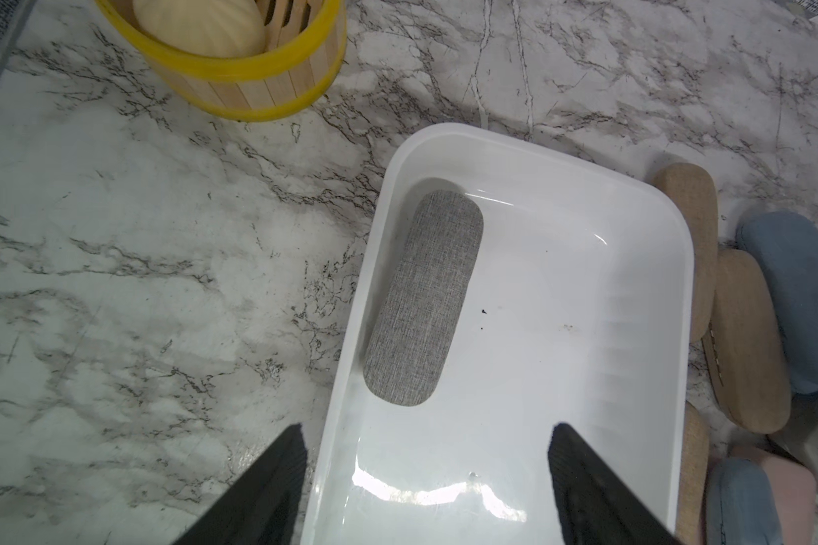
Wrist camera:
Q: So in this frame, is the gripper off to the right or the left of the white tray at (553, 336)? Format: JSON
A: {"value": "left"}
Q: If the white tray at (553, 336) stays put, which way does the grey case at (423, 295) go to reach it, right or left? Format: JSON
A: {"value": "right"}
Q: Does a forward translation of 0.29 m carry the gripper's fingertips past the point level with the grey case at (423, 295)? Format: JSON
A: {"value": true}
